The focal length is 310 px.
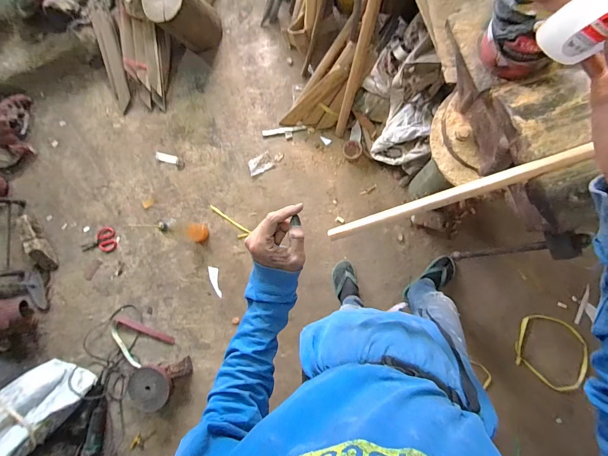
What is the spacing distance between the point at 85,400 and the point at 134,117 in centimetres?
146.4

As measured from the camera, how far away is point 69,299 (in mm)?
1683

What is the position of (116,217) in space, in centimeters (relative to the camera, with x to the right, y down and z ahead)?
(-97.3, -5.4, 162.1)

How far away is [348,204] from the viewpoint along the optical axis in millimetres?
1466

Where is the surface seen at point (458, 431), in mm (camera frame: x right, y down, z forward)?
(169, 221, 341)

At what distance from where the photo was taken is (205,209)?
1.564 metres

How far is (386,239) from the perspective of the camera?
144.5 centimetres

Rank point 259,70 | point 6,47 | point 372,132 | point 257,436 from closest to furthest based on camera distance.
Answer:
point 257,436
point 372,132
point 259,70
point 6,47

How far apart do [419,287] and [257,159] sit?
93.6 cm

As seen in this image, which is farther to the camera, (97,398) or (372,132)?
(97,398)

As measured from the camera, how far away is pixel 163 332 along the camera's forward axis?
5.144 feet

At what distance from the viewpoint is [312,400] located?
37.4 centimetres

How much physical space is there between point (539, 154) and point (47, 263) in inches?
83.30

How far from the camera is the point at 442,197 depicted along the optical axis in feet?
1.603

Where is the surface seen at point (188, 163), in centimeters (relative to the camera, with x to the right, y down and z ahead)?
(-58.4, -32.5, 158.1)

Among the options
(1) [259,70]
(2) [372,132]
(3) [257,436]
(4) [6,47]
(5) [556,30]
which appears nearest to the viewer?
(5) [556,30]

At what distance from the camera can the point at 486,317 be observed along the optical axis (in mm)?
1463

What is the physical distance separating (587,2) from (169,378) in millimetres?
1752

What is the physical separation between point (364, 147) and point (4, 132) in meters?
1.928

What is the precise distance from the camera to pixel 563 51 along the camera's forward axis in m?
0.160

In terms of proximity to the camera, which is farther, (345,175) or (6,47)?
(6,47)

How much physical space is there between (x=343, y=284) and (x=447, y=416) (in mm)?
1040

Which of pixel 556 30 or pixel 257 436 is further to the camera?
pixel 257 436
